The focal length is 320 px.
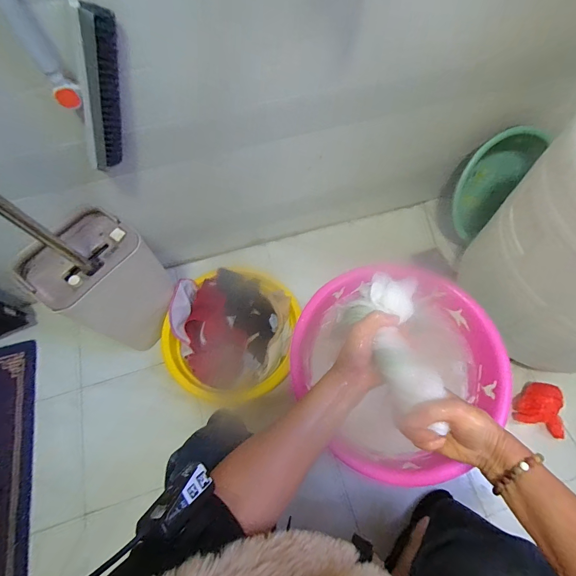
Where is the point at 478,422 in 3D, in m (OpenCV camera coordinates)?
(0.211, 0.148, 0.344)

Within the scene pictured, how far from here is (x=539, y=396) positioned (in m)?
0.766

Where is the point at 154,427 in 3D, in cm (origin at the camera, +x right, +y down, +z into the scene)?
(-34.6, 36.4, 85.7)

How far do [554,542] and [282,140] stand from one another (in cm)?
91.6

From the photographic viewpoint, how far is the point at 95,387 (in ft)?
2.916

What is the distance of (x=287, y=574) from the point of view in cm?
26.2

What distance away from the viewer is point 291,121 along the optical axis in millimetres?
843

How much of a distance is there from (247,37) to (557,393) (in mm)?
1080

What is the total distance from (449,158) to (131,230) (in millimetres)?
989

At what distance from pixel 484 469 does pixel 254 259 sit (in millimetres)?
846

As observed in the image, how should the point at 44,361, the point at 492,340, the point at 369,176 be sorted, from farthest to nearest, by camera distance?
the point at 369,176, the point at 44,361, the point at 492,340

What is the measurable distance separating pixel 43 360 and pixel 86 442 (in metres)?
0.245

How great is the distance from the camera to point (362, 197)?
3.614 feet

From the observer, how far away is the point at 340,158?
0.985 meters

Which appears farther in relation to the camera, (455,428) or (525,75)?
(525,75)

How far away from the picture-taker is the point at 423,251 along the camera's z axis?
3.417 ft

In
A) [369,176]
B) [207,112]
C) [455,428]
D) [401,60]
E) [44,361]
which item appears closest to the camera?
[455,428]

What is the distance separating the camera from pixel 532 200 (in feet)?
1.951

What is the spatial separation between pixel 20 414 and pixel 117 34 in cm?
85.2

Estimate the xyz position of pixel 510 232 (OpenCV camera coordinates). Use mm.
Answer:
(477, -119, 657)

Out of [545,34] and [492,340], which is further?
[545,34]

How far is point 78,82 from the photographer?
1.690ft

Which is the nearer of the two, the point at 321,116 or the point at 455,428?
the point at 455,428
